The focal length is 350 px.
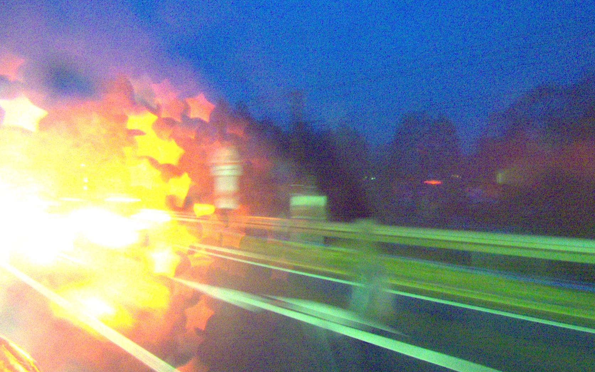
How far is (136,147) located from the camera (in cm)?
4869

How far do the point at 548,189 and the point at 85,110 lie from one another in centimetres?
6821

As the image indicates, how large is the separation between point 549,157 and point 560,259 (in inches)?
1702

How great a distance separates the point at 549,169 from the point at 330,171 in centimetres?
2994

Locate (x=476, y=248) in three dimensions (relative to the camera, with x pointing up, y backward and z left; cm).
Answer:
(-91, -525, -269)

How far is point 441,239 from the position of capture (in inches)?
222

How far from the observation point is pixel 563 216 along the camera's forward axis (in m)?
39.8

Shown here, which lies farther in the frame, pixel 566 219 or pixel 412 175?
pixel 566 219

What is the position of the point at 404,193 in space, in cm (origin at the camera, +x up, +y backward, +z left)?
(-49, -2466, -755)

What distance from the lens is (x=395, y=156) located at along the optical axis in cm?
2213

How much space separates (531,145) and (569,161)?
505 centimetres

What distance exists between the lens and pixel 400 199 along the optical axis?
25.0m

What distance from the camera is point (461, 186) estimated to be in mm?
20853

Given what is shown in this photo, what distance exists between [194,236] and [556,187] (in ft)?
128

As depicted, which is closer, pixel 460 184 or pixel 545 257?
pixel 545 257

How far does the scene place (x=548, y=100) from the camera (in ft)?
134

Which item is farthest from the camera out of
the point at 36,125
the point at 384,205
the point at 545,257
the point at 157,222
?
the point at 36,125

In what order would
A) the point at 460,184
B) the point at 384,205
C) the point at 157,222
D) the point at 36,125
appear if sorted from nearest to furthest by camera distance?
1. the point at 157,222
2. the point at 460,184
3. the point at 384,205
4. the point at 36,125

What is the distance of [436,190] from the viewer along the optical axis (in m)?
19.5

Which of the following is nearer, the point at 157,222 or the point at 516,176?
the point at 157,222

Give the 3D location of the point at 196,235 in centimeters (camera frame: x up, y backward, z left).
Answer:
(-145, -1080, 305)

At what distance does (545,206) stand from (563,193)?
14.6 ft

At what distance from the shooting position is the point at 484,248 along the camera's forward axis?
5.17 m
